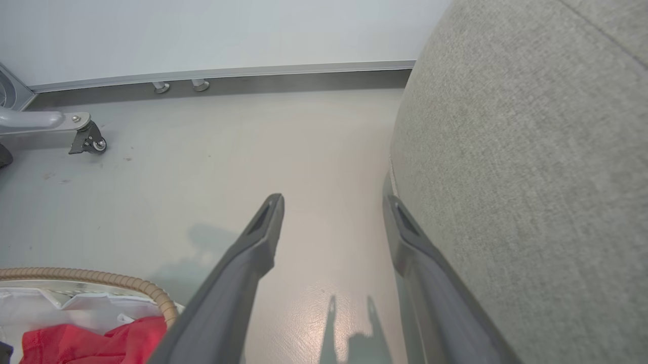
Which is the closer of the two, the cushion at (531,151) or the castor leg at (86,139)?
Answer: The cushion.
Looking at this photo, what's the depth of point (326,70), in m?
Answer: 0.515 m.
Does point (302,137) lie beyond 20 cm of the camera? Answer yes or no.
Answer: Yes.
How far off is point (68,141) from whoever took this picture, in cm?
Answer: 53.7 cm.
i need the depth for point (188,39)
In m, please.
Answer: 0.459 m.
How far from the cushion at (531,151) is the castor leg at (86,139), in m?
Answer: 0.667 m.
